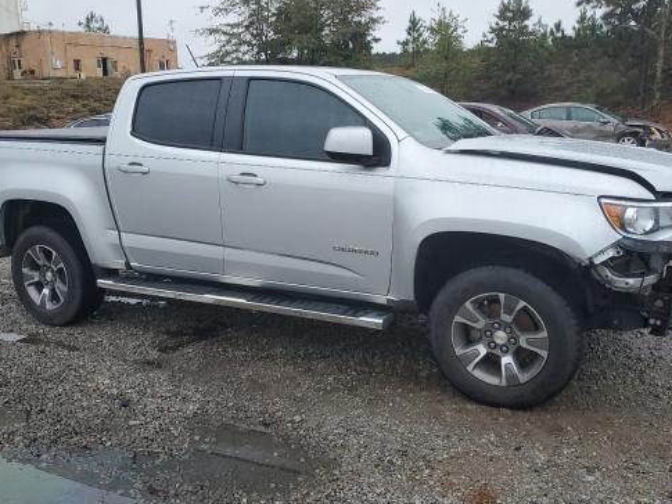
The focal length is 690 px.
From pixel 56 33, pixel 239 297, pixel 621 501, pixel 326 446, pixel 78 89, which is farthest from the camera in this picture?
pixel 56 33

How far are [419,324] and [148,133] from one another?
253 cm

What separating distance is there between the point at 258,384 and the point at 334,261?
94 cm

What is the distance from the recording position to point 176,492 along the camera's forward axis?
318 centimetres

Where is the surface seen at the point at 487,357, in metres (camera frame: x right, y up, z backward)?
(0.87, -0.61, -3.96)

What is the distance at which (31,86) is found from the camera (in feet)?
123

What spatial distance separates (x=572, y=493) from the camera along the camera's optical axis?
3116 mm

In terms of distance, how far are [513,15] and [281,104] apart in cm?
3537

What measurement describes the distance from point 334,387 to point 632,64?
3813 centimetres

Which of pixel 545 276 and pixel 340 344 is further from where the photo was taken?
pixel 340 344

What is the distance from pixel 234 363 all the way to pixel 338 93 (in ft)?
6.40

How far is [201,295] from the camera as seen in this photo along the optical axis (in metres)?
4.69

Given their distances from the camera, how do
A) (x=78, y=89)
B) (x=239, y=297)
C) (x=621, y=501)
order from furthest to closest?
(x=78, y=89) → (x=239, y=297) → (x=621, y=501)

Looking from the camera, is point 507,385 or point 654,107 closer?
point 507,385

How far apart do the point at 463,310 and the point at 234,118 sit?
6.64 ft

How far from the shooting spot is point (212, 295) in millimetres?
4671

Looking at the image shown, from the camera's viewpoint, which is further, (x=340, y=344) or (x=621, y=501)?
(x=340, y=344)

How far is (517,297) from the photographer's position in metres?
3.76

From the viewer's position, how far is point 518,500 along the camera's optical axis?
10.1ft

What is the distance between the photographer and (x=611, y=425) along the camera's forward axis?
3763 mm

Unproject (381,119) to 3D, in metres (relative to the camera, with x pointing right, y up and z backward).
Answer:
(0.28, 0.80, -4.18)

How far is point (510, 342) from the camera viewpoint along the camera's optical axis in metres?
3.84

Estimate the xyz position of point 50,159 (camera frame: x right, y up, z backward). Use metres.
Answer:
(-2.21, 0.71, -5.29)
